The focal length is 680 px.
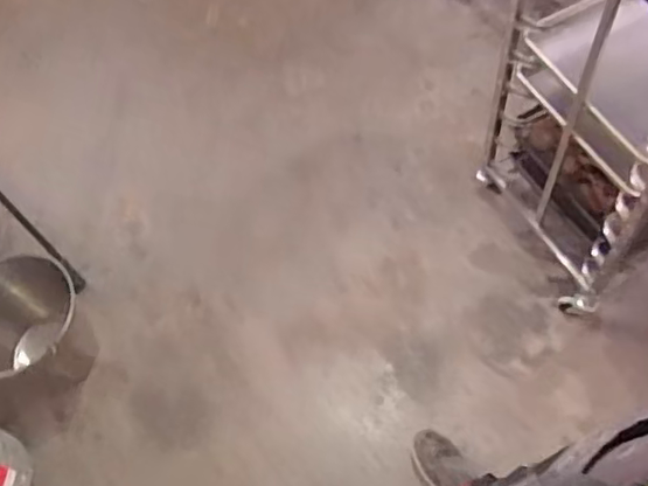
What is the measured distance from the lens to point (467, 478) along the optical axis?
145.8cm

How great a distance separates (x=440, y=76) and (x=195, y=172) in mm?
884

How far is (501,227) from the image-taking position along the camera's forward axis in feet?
5.855

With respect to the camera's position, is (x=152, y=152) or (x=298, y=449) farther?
(x=152, y=152)

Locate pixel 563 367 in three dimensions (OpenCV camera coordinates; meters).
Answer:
(0.587, 0.305, 1.647)

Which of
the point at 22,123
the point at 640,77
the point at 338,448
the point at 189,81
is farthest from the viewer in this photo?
the point at 22,123

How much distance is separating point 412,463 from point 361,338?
0.335m

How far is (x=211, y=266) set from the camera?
181.3 centimetres

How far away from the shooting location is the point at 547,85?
1.458 m

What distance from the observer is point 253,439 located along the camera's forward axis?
1614 mm

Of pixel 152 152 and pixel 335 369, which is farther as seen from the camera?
pixel 152 152

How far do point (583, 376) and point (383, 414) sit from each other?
1.621 feet

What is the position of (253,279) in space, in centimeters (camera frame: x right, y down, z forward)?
(-18.7, 9.8, 180.3)

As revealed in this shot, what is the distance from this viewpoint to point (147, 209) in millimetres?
2080

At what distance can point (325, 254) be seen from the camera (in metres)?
1.809

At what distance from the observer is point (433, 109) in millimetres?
2051

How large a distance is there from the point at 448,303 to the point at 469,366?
0.565 feet

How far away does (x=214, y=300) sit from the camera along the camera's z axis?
5.877 ft

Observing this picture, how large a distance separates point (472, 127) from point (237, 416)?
1.089 meters

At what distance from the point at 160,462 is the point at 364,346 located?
0.566 meters

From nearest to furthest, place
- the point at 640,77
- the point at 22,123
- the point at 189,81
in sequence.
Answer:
the point at 640,77
the point at 189,81
the point at 22,123

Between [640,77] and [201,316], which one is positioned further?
[201,316]

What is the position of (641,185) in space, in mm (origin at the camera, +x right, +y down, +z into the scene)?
(599, -109, 1265)
